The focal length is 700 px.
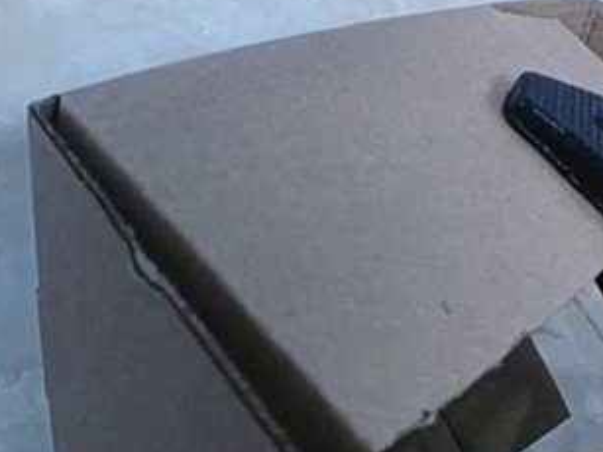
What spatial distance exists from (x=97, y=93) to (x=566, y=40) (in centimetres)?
12.0

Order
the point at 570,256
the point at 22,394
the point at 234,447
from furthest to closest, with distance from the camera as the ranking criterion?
the point at 22,394, the point at 570,256, the point at 234,447

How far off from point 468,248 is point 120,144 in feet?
0.149

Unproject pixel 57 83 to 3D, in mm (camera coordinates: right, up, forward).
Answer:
(-72, 44, 198)

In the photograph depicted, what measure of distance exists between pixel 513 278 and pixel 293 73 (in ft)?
0.140

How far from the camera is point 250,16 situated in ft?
0.817

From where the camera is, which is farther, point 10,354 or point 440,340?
point 10,354

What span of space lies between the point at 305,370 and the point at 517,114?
0.069 metres

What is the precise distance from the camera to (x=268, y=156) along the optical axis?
87 millimetres

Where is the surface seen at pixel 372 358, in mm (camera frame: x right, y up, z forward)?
(7, -13, 70)

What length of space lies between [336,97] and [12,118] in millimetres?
122

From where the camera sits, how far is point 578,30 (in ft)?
0.590

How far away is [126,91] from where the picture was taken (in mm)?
88

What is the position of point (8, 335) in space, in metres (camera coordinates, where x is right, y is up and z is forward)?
(-0.071, -0.026, 0.157)

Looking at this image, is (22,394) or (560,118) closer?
(560,118)

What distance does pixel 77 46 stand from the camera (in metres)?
0.208

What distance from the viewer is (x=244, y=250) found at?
0.246ft

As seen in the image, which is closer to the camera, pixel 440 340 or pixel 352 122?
pixel 440 340

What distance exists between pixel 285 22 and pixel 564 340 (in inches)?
6.14

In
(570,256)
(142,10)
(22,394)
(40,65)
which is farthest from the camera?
(142,10)

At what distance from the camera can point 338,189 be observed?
8.7 cm

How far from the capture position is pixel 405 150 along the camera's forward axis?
0.098 meters

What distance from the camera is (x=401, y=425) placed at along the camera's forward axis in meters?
0.065
